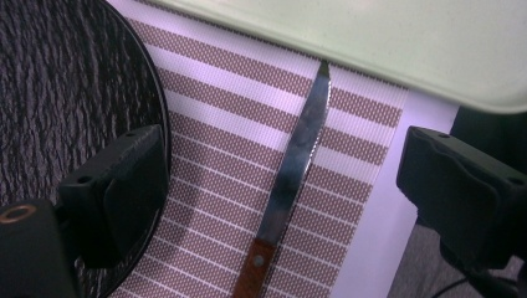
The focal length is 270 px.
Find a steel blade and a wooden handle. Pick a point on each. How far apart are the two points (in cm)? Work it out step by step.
Steel blade: at (303, 144), depth ≈ 14.9 cm
Wooden handle: at (251, 271), depth ≈ 14.7 cm
Offset in the image plane ≈ 7.5 cm
Depth offset = 14.9 - 14.7 = 0.2 cm
Total distance = √(offset in the image plane² + depth offset²) = √(7.5² + 0.2²) = 7.5 cm
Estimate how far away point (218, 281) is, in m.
0.16
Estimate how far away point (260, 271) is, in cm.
14.6
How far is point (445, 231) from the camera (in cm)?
7.8
